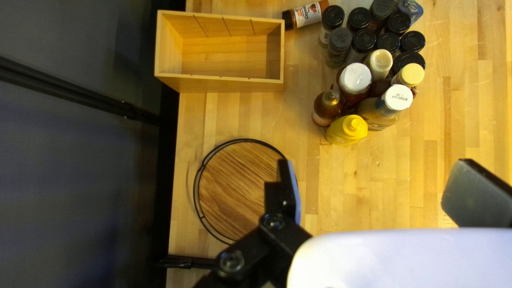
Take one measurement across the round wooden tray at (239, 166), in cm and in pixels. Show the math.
Physical size ~ 24.2 cm
Edge pixels: (212, 234), (252, 139)
Size in pixels = sqrt((252 - 212)**2 + (234 - 139)**2) = 103 px
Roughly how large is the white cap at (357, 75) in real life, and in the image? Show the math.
Physical size ~ 5.8 cm
Edge pixels: (344, 89), (367, 66)
Size in pixels = sqrt((367 - 344)**2 + (89 - 66)**2) = 33 px
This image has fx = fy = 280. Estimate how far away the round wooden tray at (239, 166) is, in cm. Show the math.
Distance from the camera = focal length * physical size / size in pixels = 280 * 24.2 / 103 = 65.8 cm
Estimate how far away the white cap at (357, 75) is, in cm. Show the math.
Distance from the camera = focal length * physical size / size in pixels = 280 * 5.8 / 33 = 49.2 cm
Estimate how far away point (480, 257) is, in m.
0.07
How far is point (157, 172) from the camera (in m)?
0.91
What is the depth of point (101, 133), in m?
0.67
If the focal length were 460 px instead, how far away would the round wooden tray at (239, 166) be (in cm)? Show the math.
Distance from the camera = focal length * physical size / size in pixels = 460 * 24.2 / 103 = 108.1 cm
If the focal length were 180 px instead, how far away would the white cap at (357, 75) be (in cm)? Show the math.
Distance from the camera = focal length * physical size / size in pixels = 180 * 5.8 / 33 = 31.6 cm
